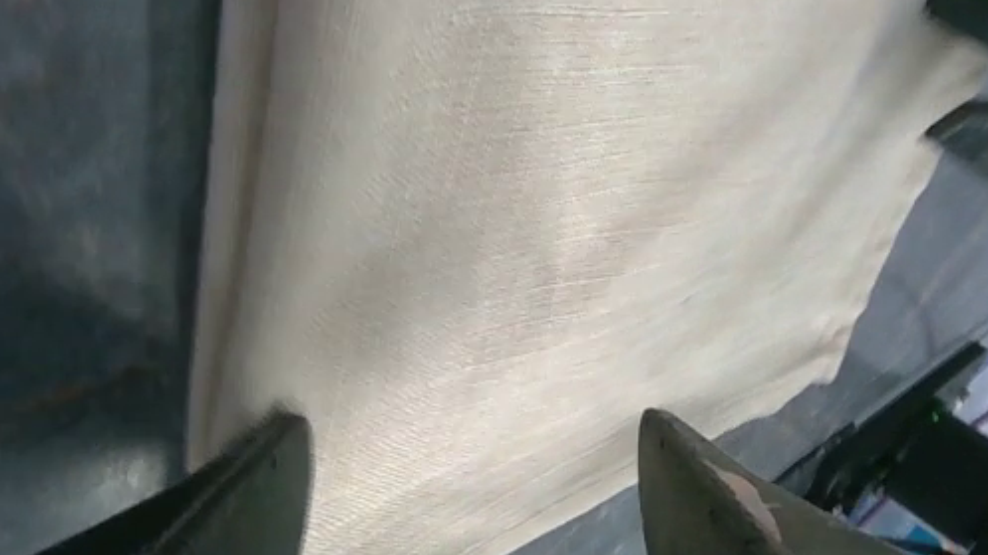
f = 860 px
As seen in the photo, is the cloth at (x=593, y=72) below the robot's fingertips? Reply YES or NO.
NO
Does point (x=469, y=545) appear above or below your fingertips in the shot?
below
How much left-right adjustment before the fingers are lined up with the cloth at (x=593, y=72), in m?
right by 0.023
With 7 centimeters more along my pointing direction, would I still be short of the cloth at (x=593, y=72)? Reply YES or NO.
NO
